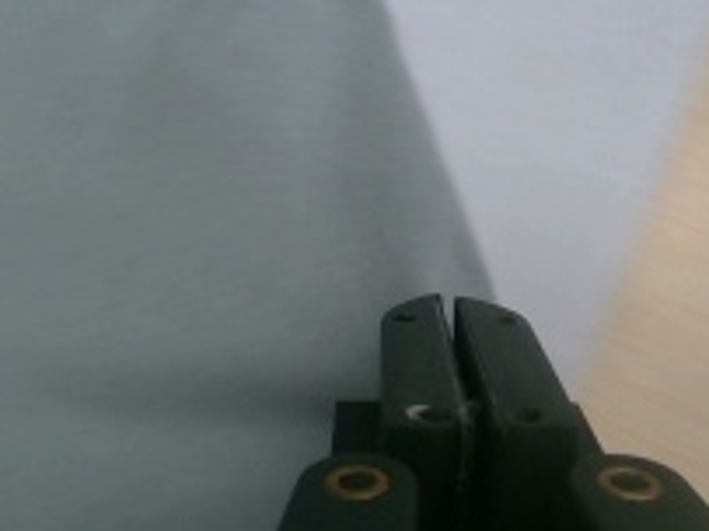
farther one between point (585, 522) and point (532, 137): Point (532, 137)
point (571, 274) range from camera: 13.0 centimeters
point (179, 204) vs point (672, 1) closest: Point (179, 204)
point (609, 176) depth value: 13.7 centimeters
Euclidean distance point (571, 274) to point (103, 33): 8.7 centimeters
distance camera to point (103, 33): 12.7 centimeters
